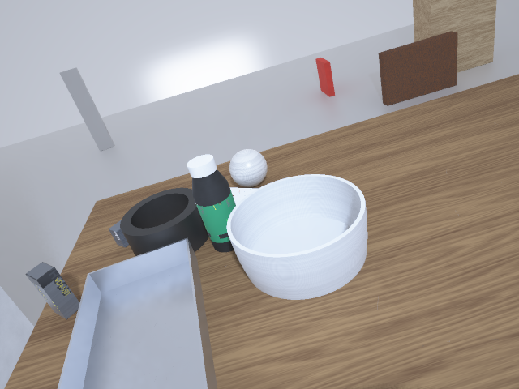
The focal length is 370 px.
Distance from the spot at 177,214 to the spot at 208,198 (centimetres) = 13.3 cm
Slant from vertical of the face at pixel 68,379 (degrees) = 0°
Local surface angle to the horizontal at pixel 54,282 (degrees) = 90°
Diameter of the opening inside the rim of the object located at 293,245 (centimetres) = 13.2 cm
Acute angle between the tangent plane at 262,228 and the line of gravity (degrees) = 8°
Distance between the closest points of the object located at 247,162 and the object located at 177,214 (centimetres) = 6.8 cm
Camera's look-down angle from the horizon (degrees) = 29°
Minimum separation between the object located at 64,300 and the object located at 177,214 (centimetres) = 8.0 cm
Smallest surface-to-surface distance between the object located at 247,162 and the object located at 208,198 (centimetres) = 8.5 cm
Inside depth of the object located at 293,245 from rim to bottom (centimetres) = 5.5 cm
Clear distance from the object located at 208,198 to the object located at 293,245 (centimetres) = 1.0 cm
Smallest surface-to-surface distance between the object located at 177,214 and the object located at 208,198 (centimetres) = 1.2 cm
